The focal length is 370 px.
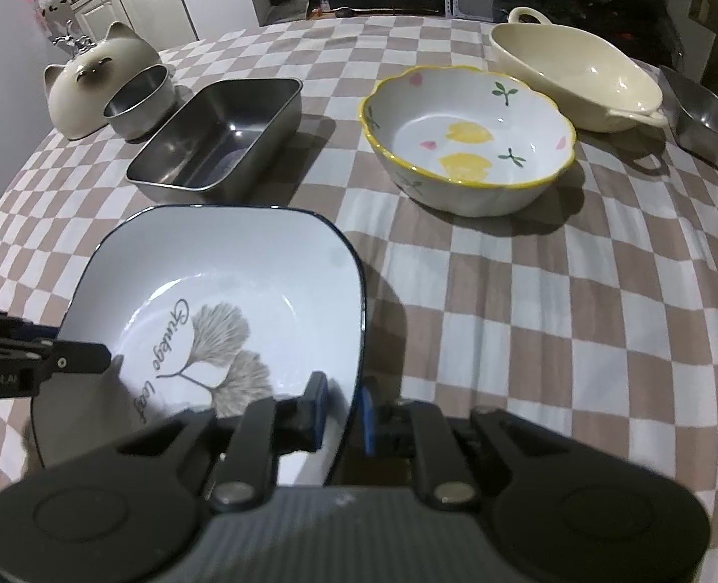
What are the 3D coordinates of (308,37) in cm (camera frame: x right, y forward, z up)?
(-6.4, 41.2, 34.1)

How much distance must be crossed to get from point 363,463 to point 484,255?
0.140 m

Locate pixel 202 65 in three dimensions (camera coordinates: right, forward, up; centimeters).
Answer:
(-21.3, 41.7, 31.7)

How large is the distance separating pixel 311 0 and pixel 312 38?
1.889m

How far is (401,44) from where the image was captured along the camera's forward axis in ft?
1.226

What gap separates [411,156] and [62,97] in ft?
1.478

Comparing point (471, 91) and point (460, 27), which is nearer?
point (471, 91)

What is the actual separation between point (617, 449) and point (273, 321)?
19.9cm

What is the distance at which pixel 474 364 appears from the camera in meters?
0.187

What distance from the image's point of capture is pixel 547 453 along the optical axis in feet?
0.220

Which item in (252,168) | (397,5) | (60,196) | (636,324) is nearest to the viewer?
(636,324)

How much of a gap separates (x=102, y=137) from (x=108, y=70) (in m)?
0.090

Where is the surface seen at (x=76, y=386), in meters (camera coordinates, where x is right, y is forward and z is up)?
(-0.159, 0.161, -0.052)

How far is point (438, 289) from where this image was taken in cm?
21.2

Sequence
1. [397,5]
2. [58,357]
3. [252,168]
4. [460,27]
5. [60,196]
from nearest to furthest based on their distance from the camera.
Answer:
[58,357] < [252,168] < [60,196] < [460,27] < [397,5]

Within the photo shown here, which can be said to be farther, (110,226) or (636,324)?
(110,226)

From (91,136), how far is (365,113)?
0.393 m

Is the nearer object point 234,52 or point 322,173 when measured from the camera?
point 322,173

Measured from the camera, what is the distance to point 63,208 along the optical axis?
0.301m

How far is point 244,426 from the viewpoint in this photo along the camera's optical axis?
79 mm

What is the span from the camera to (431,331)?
0.199 metres

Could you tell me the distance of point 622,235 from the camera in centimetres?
21.8

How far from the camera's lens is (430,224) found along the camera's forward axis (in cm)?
23.6
